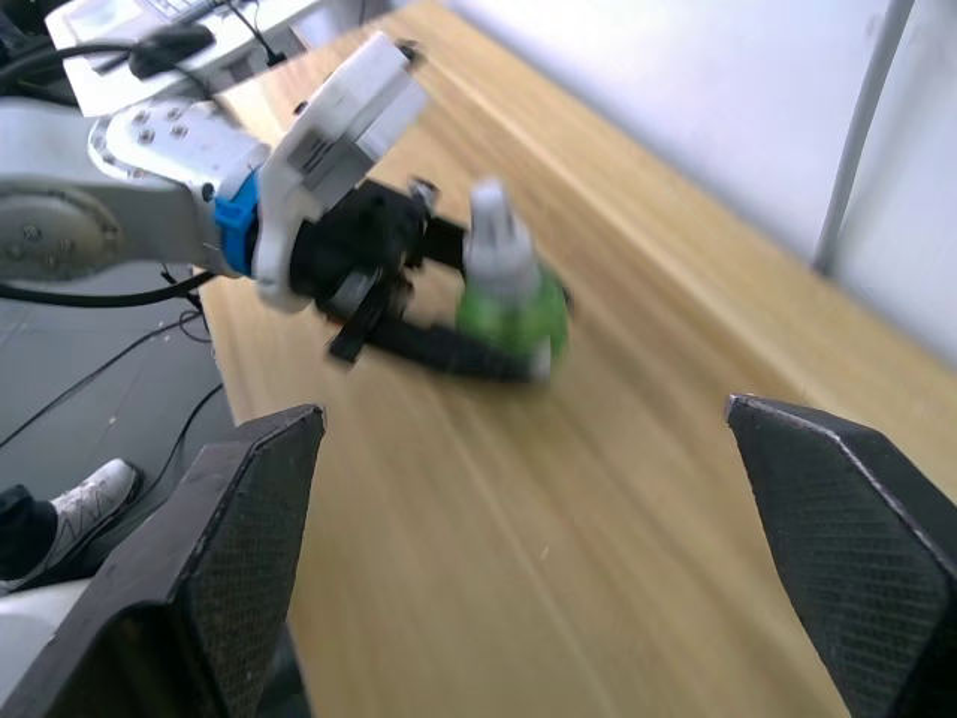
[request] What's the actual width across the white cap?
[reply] 2.8 centimetres
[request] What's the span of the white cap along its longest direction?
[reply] 5.1 centimetres
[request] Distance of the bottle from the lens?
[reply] 25.1 centimetres
